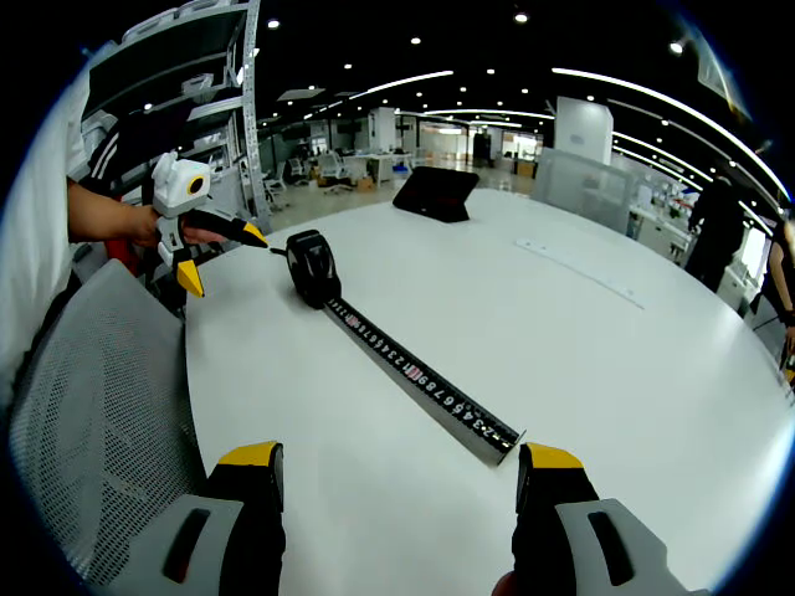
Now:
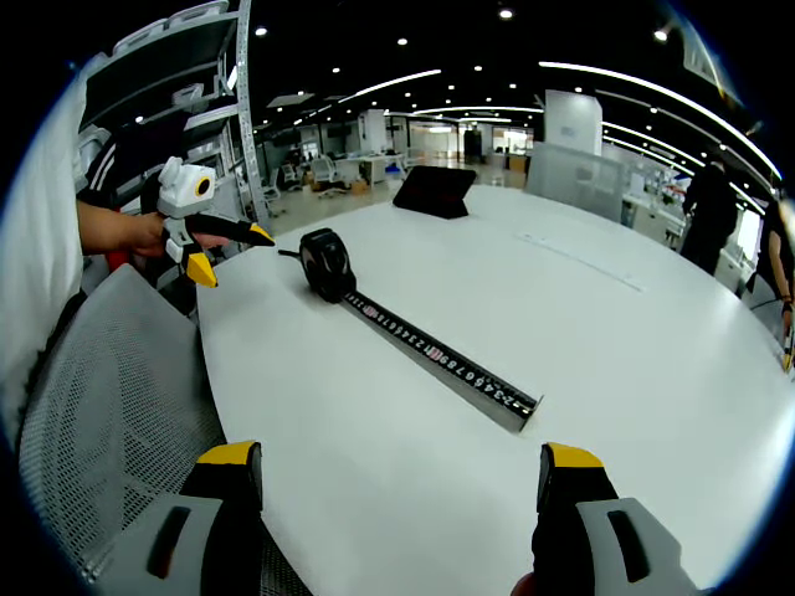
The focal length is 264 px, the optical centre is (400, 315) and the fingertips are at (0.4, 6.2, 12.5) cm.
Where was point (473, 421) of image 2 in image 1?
[451, 448]
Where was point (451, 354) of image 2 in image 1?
[431, 374]
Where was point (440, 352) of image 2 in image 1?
[419, 371]
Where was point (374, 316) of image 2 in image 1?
[356, 326]
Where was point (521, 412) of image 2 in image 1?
[500, 446]
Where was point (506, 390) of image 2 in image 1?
[486, 420]
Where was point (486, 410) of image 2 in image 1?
[463, 440]
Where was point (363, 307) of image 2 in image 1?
[345, 315]
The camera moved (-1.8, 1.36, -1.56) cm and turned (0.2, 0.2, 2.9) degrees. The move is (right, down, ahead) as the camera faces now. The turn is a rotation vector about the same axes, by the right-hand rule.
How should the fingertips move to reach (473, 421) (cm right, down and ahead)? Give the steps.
Same point in image 1: (451, 448)
Lens distortion: too large to triangulate
Depth ≈ 18.7 cm
Right of the camera ≈ 5.7 cm
Down from the camera ≈ 8.2 cm
Offset = (right, down, depth) − fingertips = (5.7, 8.2, 18.7) − (0.4, 6.2, 12.5) = (5.3, 2.0, 6.2) cm
Is that point where the fingertips would close? no
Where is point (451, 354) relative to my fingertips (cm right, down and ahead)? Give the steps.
Same point in image 1: (431, 374)
Lens distortion: small
With the camera's turn undone = (431, 374) rotated by (-0.2, -0.2, -2.9) degrees = (433, 373)
Parallax in y = 373 − 354 = 19 px
Pixels from centre = 373 − 315 = 58 px
Depth = (focal length × move down − pixels from centre × move ahead) ÷ parallax = (264 × 1.36 − 58 × (-1.56)) ÷ 19 = (359.04 − (-90.48)) ÷ 19 = 449.52 ÷ 19 = 23.7 cm
Right of the camera = (x − centre x) × depth ÷ focal length = (451 − 400) × 23.7 ÷ 264 = 4.6 cm
Down from the camera = (y − centre y) × depth ÷ focal length = (354 − 315) × 23.7 ÷ 264 = 3.5 cm
Offset = (right, down, depth) − fingertips = (4.6, 3.5, 23.7) − (0.4, 6.2, 12.5) = (4.2, -2.7, 11.2) cm
Is that point where the fingertips would close? no
